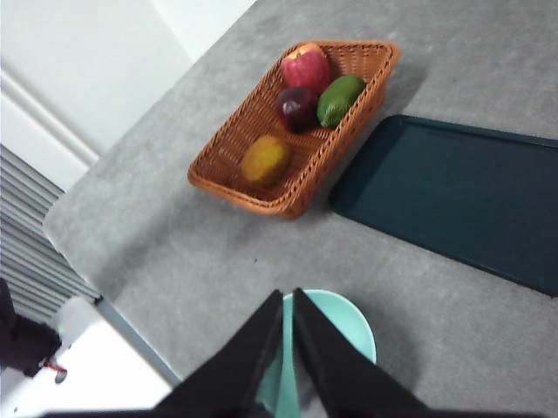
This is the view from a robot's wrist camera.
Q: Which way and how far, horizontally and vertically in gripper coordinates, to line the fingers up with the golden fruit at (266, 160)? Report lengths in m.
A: left by 0.025; down by 0.052
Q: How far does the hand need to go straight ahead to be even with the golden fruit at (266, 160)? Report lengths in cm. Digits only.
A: 38.1
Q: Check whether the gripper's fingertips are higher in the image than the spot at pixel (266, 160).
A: no
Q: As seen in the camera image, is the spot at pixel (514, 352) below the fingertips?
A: yes
